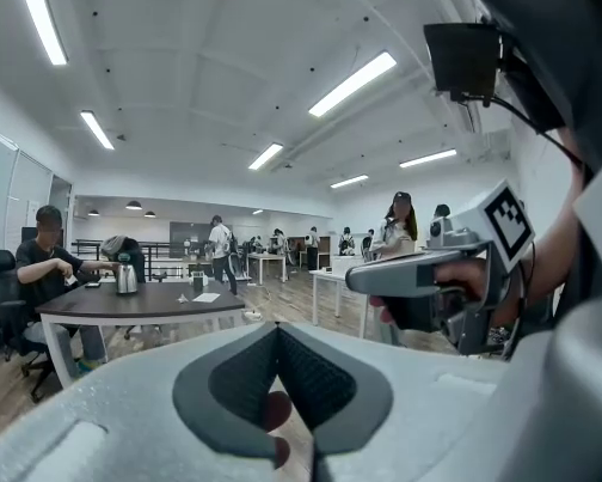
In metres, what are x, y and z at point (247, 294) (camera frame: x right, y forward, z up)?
(-1.151, 3.771, -1.193)

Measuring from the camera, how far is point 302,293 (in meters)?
4.089

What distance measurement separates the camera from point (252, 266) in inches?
232.70

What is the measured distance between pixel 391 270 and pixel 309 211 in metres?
6.215

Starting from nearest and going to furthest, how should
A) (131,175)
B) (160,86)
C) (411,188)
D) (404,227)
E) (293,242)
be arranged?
1. (404,227)
2. (160,86)
3. (131,175)
4. (411,188)
5. (293,242)

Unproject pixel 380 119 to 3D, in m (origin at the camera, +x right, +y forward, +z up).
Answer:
(1.589, 2.987, 2.332)

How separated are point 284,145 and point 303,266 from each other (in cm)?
421.5

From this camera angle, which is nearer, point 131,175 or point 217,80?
point 217,80

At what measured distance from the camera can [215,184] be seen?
4.397 m

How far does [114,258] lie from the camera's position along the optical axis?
136.9cm

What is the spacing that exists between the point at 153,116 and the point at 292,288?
201.56 inches

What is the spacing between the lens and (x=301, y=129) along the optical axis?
11.897 ft

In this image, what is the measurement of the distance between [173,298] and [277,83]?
3346 millimetres

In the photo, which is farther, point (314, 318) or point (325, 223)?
point (325, 223)

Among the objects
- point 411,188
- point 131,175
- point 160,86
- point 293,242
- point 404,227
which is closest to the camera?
point 404,227

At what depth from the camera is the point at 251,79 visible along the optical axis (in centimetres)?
228.7

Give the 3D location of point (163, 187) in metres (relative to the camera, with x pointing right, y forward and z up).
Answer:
(-3.378, 3.599, 1.328)

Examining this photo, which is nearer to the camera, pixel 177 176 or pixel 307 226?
pixel 177 176

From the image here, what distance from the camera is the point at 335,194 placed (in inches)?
272.20

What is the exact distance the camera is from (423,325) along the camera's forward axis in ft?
0.589

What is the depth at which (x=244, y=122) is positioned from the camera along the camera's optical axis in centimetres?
334.9

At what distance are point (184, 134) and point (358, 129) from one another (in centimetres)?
413.2

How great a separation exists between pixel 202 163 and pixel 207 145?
500 mm
